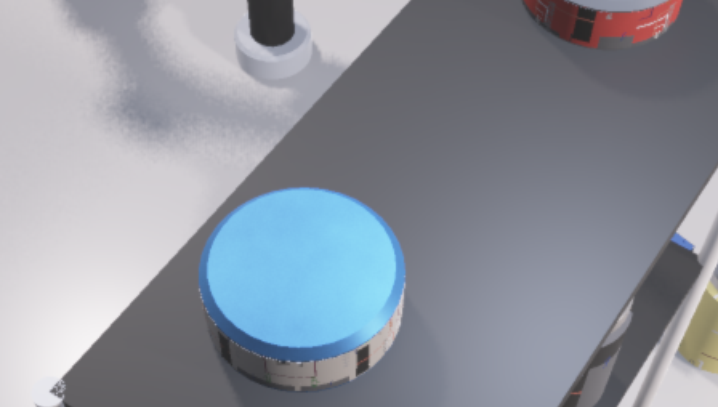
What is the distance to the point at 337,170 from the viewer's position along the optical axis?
576 millimetres

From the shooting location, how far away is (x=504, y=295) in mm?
537

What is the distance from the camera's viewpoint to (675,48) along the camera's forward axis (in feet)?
2.048

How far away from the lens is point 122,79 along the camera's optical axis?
1.306m

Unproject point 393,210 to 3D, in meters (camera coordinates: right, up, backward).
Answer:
(0.016, -0.003, -0.563)

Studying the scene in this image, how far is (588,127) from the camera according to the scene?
0.593m

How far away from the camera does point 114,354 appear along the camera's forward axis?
1.699 feet

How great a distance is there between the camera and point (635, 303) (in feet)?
2.739

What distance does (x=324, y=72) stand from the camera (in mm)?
1315

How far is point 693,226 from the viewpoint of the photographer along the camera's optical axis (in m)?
1.203
